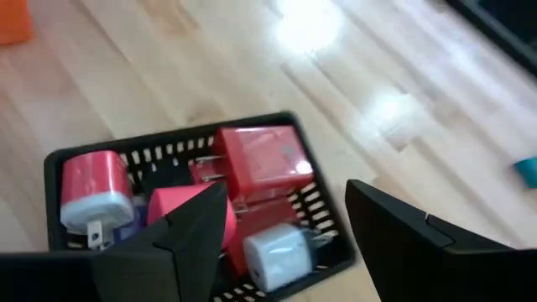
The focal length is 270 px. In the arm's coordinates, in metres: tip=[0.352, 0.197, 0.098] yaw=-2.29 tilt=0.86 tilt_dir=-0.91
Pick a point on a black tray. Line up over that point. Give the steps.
Black tray: pixel (74, 152)
Spot straight below the gripper: (263, 229)
Gap right in the image ~ -0.108 m
Gap up in the image ~ 0.033 m
Image right, in the arm's axes = (cos(yaw), sin(yaw)) = (cos(-2.29), sin(-2.29)) = (-0.659, -0.752)
Image up, in the arm's axes = (-sin(yaw), cos(yaw)) = (0.752, -0.659)
Move = gap right * image right + gap up * image up = -0.108 * (-0.659, -0.752) + 0.033 * (0.752, -0.659) = (0.096, 0.059) m
New position = tip + move = (0.352, 0.197) + (0.096, 0.059) = (0.448, 0.256) m
Distance to move = sqrt(0.096**2 + 0.059**2) = 0.113 m
Lined up before the move (within 0.02 m)? 0.113 >= 0.02, so no
